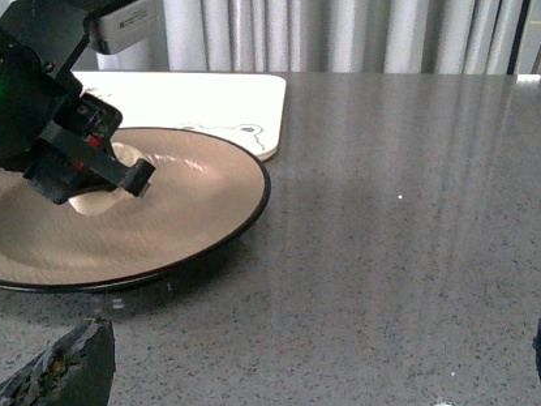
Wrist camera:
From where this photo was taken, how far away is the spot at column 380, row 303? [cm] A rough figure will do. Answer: around 33 centimeters
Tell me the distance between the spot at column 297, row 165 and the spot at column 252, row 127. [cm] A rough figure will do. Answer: around 10 centimeters
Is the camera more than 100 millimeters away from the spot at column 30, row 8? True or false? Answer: true
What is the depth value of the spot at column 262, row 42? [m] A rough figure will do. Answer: around 0.79 meters
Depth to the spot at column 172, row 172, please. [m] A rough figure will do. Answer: around 0.43 meters
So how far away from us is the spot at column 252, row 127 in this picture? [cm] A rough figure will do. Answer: around 59 centimeters
